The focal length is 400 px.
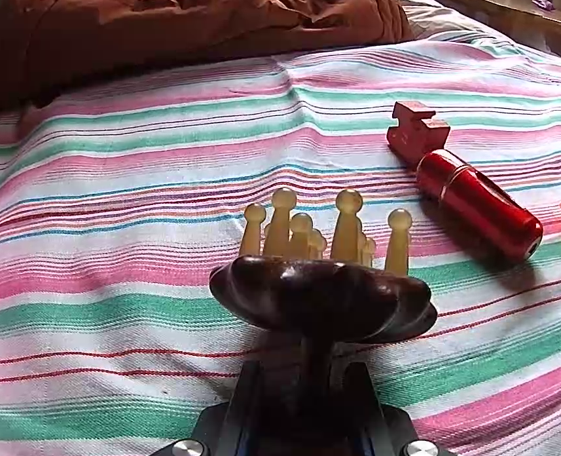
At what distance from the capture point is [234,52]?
1.158 feet

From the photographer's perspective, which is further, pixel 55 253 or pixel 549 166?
pixel 549 166

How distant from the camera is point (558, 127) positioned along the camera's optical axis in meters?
0.281

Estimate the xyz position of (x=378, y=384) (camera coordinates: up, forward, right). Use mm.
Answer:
(-50, 121, 31)

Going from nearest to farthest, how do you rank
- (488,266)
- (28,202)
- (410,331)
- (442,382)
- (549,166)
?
(410,331), (442,382), (488,266), (28,202), (549,166)

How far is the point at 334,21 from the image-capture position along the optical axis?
375 millimetres

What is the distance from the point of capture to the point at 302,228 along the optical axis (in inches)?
4.60

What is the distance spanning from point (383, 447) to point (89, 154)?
230 millimetres

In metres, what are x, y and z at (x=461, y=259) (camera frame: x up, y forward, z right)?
(-0.013, 0.166, 0.080)

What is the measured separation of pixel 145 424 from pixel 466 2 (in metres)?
1.046

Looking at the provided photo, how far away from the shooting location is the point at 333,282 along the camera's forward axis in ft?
0.270

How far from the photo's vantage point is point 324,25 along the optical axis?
37.3cm

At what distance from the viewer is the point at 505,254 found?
0.160 m

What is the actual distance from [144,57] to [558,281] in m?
0.353

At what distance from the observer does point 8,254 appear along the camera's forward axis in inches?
6.49

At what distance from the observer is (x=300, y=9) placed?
1.253ft

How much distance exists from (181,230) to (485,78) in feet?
1.106

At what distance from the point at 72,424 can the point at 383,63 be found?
35.9cm

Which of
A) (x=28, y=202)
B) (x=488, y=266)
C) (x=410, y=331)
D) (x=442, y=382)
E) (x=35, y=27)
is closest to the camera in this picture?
(x=410, y=331)

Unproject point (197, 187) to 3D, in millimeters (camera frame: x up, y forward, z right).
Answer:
(21, 205, -43)

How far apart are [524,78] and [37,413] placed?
493mm

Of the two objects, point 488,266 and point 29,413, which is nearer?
point 29,413

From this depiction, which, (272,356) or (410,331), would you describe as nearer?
(410,331)
